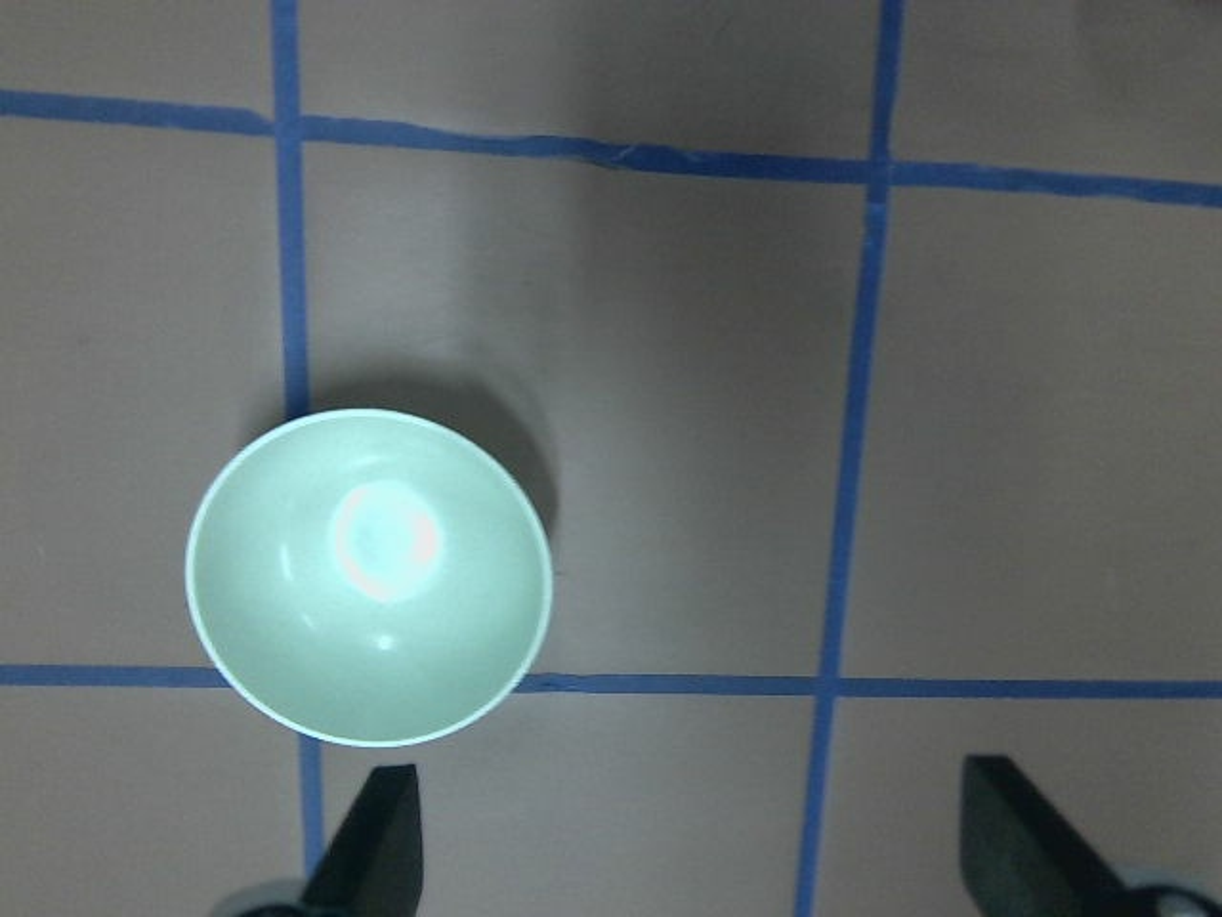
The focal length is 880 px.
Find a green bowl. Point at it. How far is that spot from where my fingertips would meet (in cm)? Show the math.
Where the fingertips would meet: at (684, 778), depth ≈ 16.0 cm
Green bowl: at (371, 562), depth ≈ 35.9 cm
Ahead = object depth - fingertip depth = 35.9 - 16.0 = 19.9 cm
Right of the fingertips ≈ -11.3 cm
Down from the fingertips ≈ -1.6 cm
Distance = √(ahead² + right² + down²) = √(19.9² + (-11.3)² + (-1.6)²) = 22.9 cm
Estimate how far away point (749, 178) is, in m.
0.343
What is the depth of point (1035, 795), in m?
0.129
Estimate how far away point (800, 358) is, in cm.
35.9
